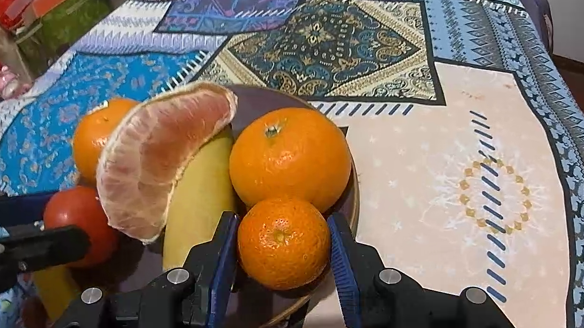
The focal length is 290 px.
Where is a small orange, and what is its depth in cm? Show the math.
Position in the image: (282, 235)
Opposite edges: (237, 243), (330, 243)
Size in the image = 330 - 237 = 93 px
True size ≈ 3.4 cm
Distance from the camera = focal length × true size / size in the image = 290 × 3.4 / 93 = 10.6 cm
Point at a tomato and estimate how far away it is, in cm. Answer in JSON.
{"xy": [77, 206], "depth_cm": 12.5}
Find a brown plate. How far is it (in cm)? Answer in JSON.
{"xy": [256, 308], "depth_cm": 11.9}
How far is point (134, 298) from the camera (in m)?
0.069
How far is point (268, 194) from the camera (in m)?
0.135
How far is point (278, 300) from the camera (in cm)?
11.9
